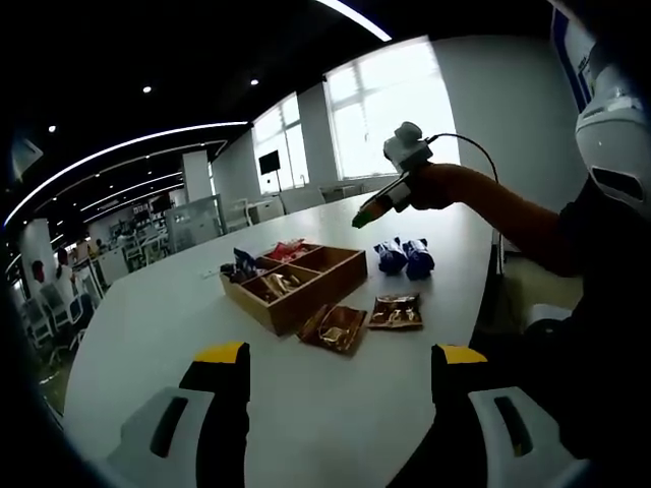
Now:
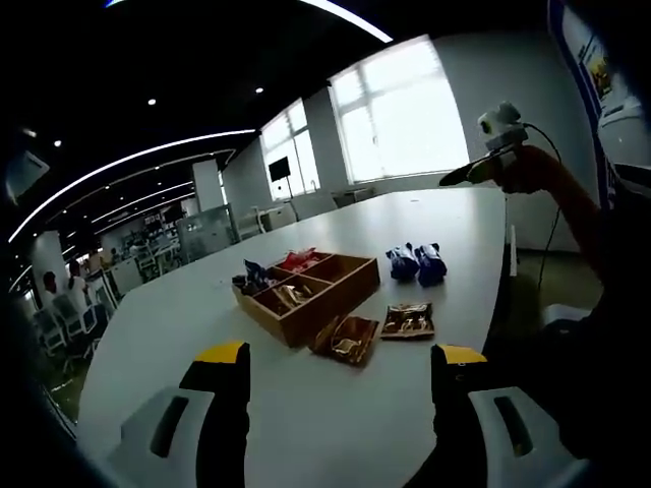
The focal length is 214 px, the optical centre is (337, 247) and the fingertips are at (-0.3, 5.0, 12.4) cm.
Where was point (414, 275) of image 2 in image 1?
[402, 268]
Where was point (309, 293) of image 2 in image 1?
[297, 282]
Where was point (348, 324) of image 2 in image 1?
[336, 313]
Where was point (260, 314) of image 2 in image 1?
[248, 302]
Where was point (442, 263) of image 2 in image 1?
[430, 258]
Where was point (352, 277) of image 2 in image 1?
[340, 267]
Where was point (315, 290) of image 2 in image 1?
[304, 279]
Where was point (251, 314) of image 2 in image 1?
[239, 302]
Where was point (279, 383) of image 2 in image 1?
[268, 372]
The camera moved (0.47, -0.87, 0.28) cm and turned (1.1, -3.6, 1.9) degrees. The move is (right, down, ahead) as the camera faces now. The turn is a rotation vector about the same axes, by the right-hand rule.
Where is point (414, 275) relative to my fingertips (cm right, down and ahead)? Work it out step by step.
Match in image 1: (402, 268)
Lens distortion: small
With the camera's turn undone = (402, 268) rotated by (-1.1, 3.6, -1.9) degrees = (418, 270)
Disparity in y = 270 − 275 = -5 px, too small to triangulate
Estimated depth ≈ 35.4 cm
Right of the camera ≈ 13.4 cm
Down from the camera ≈ 4.7 cm
From the fingertips = (right, down, depth) − fingertips = (13.4, 4.7, 35.4) − (-0.3, 5.0, 12.4) = (13.7, -0.3, 23.0) cm
Is that point where the fingertips would close? no
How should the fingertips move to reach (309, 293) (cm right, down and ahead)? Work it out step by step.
Match in image 1: (297, 282)
Lens distortion: small
With the camera's turn undone = (297, 282) rotated by (-1.1, 3.6, -1.9) degrees = (312, 287)
Disparity in y = 287 − 293 = -6 px, too small to triangulate
Estimated depth ≈ 35.1 cm
Right of the camera = (x − centre x) × depth ÷ focal length = (309 − 337) × 35.1 ÷ 214 = -4.6 cm
Down from the camera = (y − centre y) × depth ÷ focal length = (293 − 247) × 35.1 ÷ 214 = 7.5 cm
From the fingertips = (right, down, depth) − fingertips = (-4.6, 7.5, 35.1) − (-0.3, 5.0, 12.4) = (-4.3, 2.5, 22.7) cm
Is that point where the fingertips would close? no
